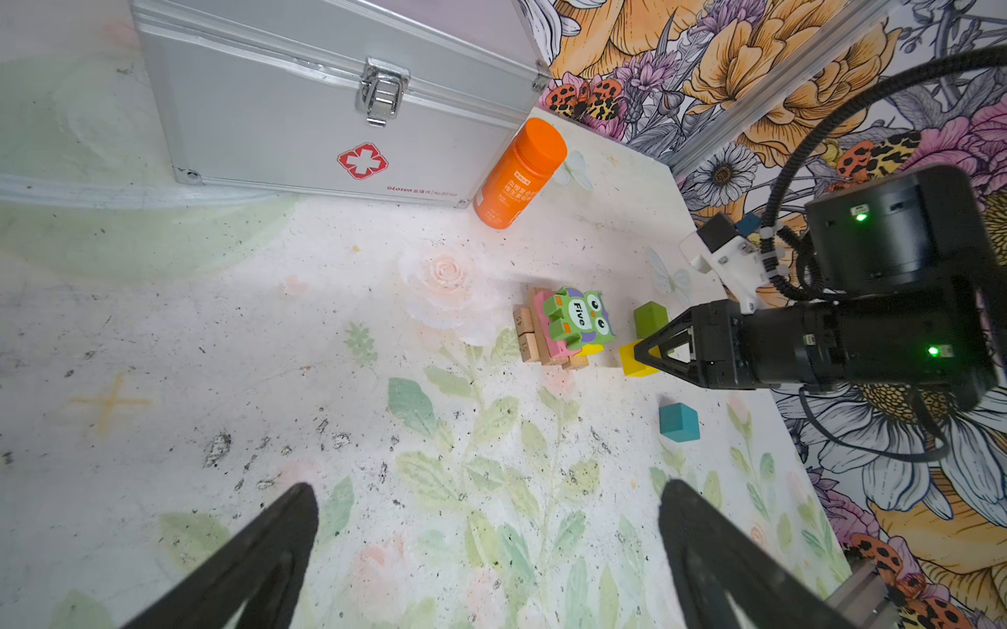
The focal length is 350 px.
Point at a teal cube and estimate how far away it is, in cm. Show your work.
Position in the image: (679, 420)
Opposite edges: (677, 403), (681, 442)
Apparent span = sqrt((681 - 677)^2 + (442 - 403)^2) = 39 px
Actual span ≈ 4.2 cm
Depth = focal length * actual span / apparent span = 350 * 4.2 / 39 = 37.7 cm
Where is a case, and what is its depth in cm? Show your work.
Position in the image: (379, 99)
Opposite edges: (156, 103), (534, 103)
Apparent span = 534 - 156 = 378 px
Actual span ≈ 25.7 cm
Depth = focal length * actual span / apparent span = 350 * 25.7 / 378 = 23.8 cm
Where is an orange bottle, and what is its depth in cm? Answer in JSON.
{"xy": [533, 158], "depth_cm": 33.8}
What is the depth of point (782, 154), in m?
0.660
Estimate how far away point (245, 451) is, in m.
0.220
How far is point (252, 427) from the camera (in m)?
0.227
